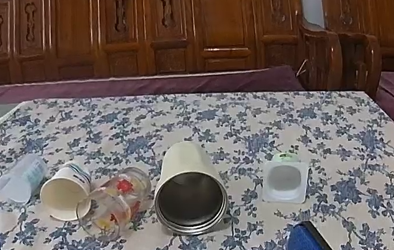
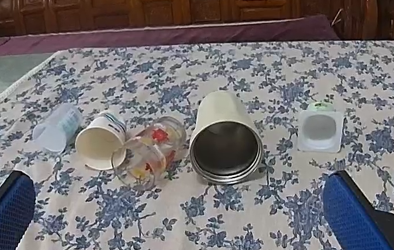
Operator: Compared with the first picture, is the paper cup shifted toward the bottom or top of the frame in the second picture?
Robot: top
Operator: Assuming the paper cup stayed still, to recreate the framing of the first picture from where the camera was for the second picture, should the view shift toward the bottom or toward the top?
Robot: toward the top
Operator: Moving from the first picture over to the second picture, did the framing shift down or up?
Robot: down
